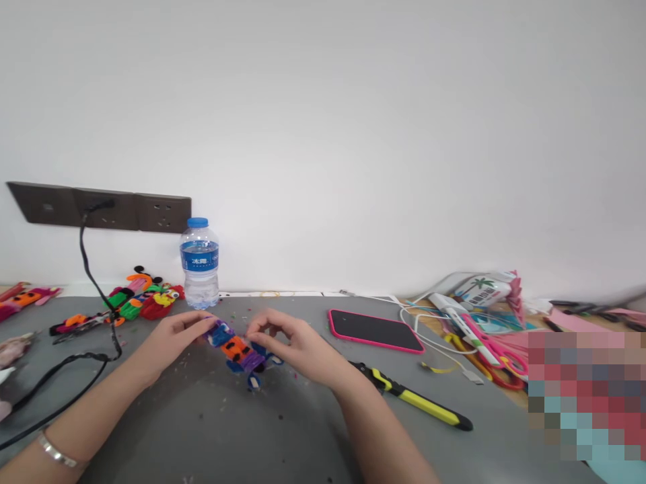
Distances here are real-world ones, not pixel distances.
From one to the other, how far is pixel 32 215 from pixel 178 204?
0.745 feet

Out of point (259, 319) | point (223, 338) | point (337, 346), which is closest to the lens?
point (223, 338)

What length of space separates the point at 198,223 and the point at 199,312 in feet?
0.560

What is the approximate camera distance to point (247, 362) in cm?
22.6

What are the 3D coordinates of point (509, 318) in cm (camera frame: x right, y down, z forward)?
(39.8, 23.5, 67.3)

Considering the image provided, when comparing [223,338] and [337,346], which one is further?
[337,346]

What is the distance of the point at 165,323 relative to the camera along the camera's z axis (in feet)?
0.705

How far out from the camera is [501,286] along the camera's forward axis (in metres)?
0.615

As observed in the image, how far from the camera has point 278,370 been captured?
297mm

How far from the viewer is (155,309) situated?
0.927ft

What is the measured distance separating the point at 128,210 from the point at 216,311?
0.928 ft

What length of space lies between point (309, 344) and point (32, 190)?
0.456 metres

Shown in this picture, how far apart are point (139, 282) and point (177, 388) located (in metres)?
0.238

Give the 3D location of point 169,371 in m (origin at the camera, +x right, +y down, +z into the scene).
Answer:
(-0.199, 0.235, 0.230)

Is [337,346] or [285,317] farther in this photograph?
[337,346]

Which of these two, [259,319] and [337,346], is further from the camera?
[337,346]

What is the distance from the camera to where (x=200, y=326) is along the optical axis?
0.219m

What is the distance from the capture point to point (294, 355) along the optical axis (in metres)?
0.236

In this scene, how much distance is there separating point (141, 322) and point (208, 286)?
136 mm

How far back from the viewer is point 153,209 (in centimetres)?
25.3

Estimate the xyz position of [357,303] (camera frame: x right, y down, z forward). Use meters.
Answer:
(0.067, 0.180, 0.522)

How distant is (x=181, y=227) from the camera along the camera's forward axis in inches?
11.50

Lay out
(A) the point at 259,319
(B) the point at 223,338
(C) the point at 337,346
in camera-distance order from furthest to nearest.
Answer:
(C) the point at 337,346, (A) the point at 259,319, (B) the point at 223,338
